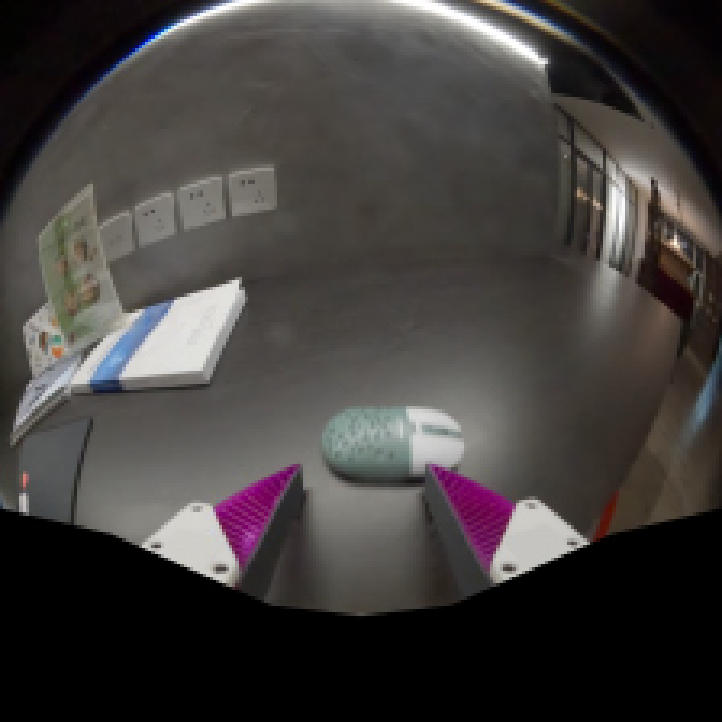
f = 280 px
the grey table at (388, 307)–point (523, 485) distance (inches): 12.4
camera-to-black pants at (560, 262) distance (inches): not in this picture
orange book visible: no
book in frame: yes
